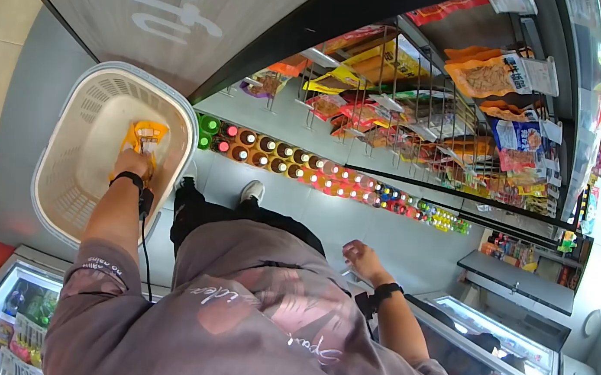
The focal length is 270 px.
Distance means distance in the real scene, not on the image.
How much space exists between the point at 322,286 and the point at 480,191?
1.850m

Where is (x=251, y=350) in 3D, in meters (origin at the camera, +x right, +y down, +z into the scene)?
(-0.036, 0.142, 0.196)

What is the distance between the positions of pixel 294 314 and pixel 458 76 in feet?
2.112

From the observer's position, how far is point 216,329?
202mm

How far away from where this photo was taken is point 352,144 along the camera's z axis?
1540 mm

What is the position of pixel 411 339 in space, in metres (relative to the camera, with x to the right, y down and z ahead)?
(0.227, 0.293, 0.424)

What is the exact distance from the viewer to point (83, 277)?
0.196 meters

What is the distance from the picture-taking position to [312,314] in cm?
30.4

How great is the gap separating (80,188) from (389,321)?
89.8cm

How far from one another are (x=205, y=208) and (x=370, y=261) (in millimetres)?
540

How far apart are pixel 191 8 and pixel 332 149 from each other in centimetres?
132.6

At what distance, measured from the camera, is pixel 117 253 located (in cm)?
25.8

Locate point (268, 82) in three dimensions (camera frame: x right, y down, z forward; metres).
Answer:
(-0.129, -0.444, 1.063)

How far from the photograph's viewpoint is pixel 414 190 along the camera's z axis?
2086 millimetres

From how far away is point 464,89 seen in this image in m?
0.581

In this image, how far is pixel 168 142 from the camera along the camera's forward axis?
69.4cm

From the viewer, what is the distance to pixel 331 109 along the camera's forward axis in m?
1.312
